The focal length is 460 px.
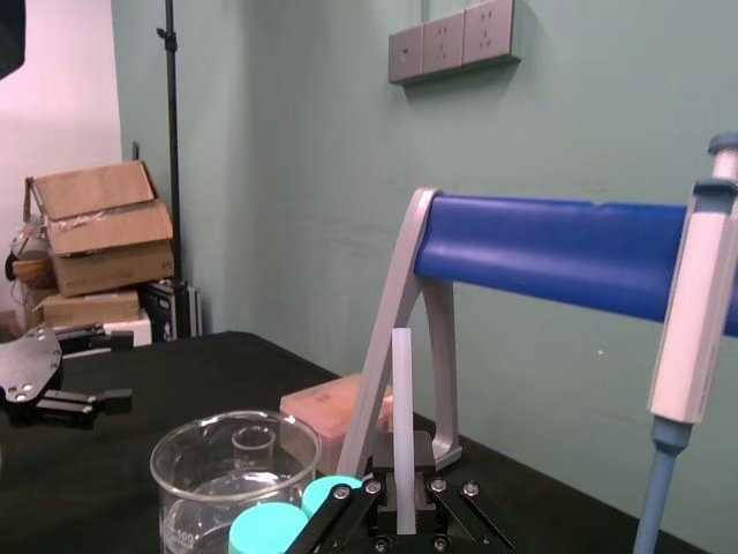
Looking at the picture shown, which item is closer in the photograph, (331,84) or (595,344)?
(595,344)

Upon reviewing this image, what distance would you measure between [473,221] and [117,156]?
2.653 m

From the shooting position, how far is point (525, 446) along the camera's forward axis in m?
0.771

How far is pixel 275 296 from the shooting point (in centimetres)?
136.0

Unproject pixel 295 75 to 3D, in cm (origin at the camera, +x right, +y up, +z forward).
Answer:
(-20.0, 53.6, 116.1)

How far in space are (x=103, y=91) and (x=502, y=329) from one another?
8.216 feet

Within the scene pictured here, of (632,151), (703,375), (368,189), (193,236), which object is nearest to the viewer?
(703,375)

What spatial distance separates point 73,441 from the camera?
1.554ft

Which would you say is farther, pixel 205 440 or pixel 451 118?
pixel 451 118

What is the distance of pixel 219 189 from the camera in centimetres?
155.9

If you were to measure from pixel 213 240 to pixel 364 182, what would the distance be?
842 mm

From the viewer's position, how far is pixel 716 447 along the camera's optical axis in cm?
57.5

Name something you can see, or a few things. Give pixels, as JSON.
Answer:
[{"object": "rod", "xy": [403, 417]}]

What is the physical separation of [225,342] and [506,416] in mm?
511

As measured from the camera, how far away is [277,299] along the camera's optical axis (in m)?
1.351

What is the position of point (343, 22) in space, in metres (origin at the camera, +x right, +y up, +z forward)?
(-0.068, 0.584, 1.005)

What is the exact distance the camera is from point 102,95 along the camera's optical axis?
2346 millimetres

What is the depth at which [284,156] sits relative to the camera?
48.80 inches
